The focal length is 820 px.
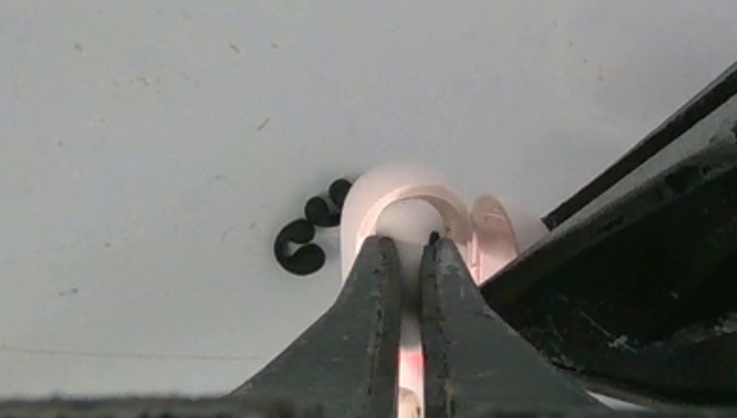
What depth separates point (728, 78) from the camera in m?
0.135

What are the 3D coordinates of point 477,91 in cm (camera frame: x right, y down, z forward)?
(5.5, -5.9, 40.6)

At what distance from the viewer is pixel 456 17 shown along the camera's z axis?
15.17 inches

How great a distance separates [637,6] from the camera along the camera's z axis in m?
0.427

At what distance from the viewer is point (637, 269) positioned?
0.396ft

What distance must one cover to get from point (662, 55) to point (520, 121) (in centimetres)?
9.8

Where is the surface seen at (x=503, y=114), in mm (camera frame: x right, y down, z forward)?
(71, -49, 418)

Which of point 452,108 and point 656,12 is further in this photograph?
point 656,12

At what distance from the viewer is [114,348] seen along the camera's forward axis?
383 millimetres

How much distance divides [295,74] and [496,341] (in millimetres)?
285

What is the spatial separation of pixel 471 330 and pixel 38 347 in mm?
315

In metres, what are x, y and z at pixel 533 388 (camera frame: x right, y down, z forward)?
(0.017, 0.018, 0.081)

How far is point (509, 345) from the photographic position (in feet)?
0.304

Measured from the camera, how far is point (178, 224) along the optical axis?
37.1cm

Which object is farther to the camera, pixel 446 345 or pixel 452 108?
pixel 452 108

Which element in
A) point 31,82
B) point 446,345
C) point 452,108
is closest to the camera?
point 446,345

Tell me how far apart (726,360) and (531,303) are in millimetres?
32

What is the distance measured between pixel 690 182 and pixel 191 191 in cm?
29.0

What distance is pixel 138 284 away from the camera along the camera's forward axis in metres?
0.375

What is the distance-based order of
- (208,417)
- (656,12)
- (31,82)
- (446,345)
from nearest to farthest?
(208,417), (446,345), (31,82), (656,12)

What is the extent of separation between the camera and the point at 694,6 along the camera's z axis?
0.442 m

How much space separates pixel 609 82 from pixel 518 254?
1.051 ft

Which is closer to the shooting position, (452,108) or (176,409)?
(176,409)
